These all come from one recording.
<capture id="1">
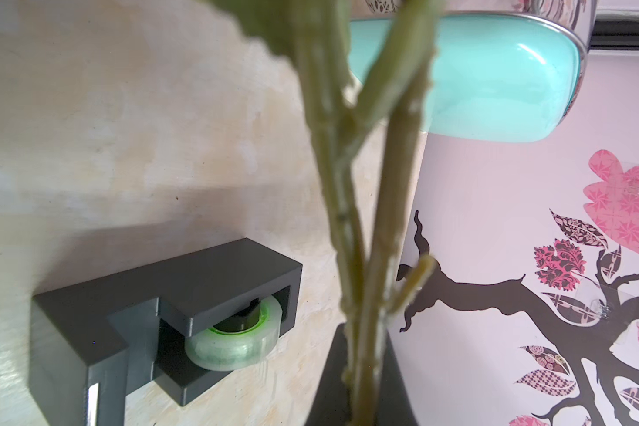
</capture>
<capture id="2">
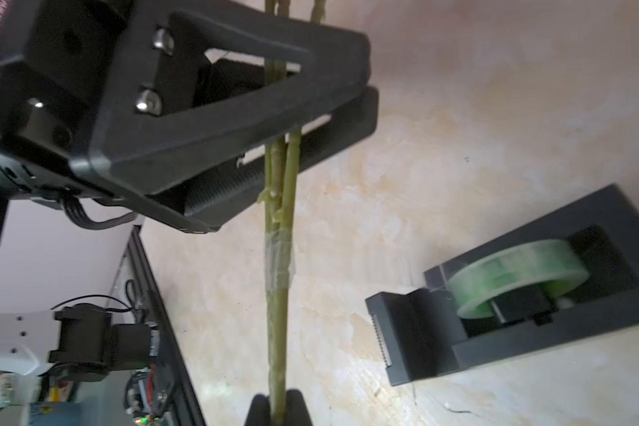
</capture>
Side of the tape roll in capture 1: left.
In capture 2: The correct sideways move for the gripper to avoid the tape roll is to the left.
